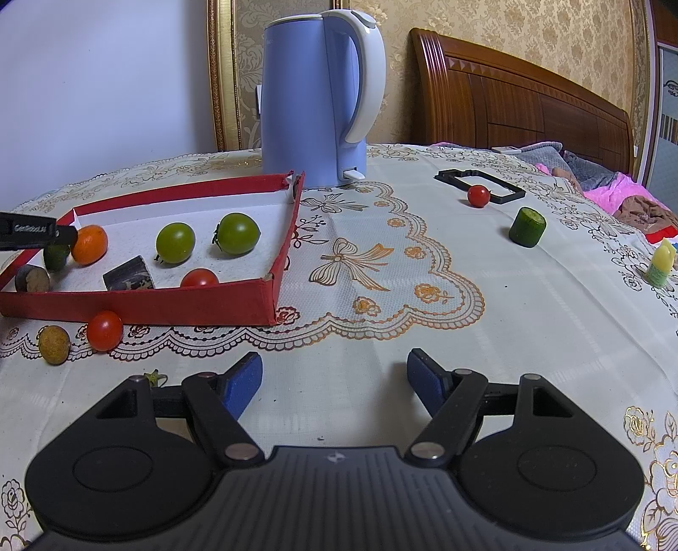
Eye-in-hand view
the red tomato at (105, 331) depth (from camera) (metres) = 0.157
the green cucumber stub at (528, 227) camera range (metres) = 0.257
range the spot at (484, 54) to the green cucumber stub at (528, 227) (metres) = 1.025
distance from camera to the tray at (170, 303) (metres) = 0.170
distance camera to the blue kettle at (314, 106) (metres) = 0.328
